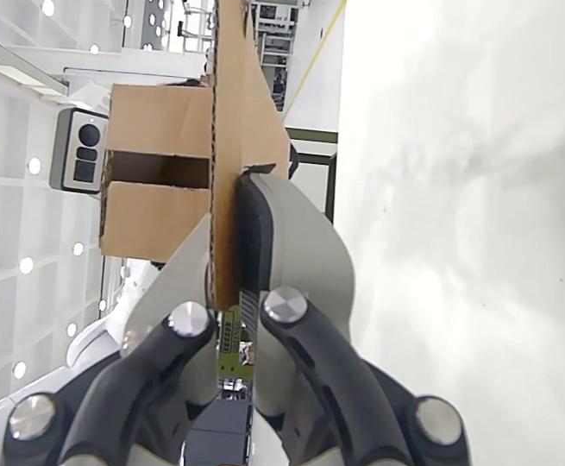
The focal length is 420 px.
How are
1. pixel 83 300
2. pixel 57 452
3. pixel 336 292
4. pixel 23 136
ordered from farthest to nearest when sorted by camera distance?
pixel 83 300
pixel 23 136
pixel 336 292
pixel 57 452

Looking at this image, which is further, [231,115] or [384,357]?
[384,357]

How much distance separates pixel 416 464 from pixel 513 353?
210 mm

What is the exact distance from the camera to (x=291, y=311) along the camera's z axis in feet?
0.273

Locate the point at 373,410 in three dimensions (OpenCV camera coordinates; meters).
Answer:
(0.014, 0.029, 0.069)

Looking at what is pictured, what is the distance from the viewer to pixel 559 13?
0.208 metres

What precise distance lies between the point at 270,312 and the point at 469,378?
0.255m

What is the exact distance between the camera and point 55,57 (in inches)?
187.05

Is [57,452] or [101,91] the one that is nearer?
[57,452]

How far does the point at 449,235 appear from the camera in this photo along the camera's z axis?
322 mm

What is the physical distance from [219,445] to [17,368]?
2.761 metres

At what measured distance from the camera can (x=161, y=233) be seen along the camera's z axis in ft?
0.542

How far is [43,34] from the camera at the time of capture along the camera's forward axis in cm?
490.1

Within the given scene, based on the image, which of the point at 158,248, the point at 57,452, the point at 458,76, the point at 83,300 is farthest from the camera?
the point at 83,300

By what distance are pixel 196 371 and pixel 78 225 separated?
6.678 meters

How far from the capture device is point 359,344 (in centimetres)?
52.9

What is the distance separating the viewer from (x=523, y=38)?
0.780ft

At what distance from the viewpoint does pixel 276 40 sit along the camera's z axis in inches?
211.89

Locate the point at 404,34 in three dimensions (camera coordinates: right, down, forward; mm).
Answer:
(122, -203, 414)

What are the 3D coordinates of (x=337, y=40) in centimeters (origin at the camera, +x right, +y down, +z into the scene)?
(43.3, -160.5, 336.0)

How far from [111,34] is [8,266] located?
13.124ft

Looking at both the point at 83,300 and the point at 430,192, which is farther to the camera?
the point at 83,300

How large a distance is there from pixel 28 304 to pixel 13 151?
193.4cm
